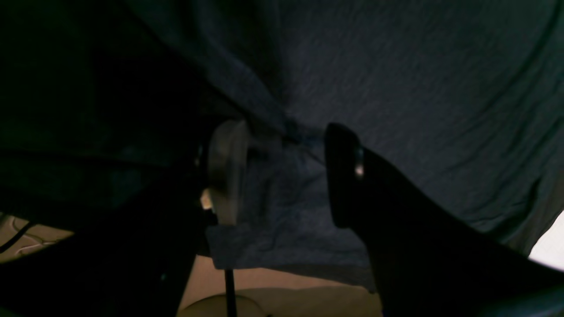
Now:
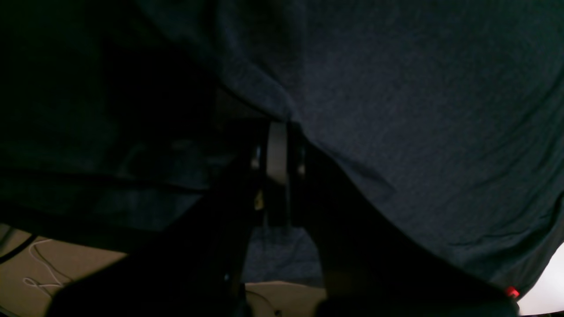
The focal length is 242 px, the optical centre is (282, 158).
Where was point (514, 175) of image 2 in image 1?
[484, 159]
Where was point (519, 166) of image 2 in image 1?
[488, 150]
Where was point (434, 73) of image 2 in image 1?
[403, 57]
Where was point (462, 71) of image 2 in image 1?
[429, 57]
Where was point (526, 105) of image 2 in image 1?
[492, 90]
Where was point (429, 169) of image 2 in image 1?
[403, 152]
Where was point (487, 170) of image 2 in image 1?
[459, 154]
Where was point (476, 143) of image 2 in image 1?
[446, 127]
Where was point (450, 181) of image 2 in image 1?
[423, 165]
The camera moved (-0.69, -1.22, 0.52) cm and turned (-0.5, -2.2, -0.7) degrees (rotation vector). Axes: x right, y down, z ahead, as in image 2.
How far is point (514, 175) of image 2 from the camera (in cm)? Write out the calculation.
Same point in image 1: (484, 159)
Lens distortion: small
Corrected for the turn = (484, 159) rotated by (0.5, 2.2, 0.7) degrees = (500, 159)
Disparity in y = 159 − 175 = -16 px
Pixels from centre = 159 − 158 = 1 px
Depth = (focal length × move down − pixels from centre × move ahead) / disparity = (242 × (-1.22) − 1 × 0.52) / (-16) = (-295.24 − 0.52) / (-16) = -295.76 / (-16) = 18.5 cm
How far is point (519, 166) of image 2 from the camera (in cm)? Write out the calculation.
Same point in image 1: (488, 150)
Lens distortion: small
Corrected for the turn = (488, 150) rotated by (0.5, 2.2, 0.7) degrees = (505, 150)
Disparity in y = 150 − 166 = -16 px
Pixels from centre = 150 − 158 = -8 px
Depth = (focal length × move down − pixels from centre × move ahead) / disparity = (242 × (-1.22) − (-8) × 0.52) / (-16) = (-295.24 − (-4.16)) / (-16) = -291.08 / (-16) = 18.2 cm
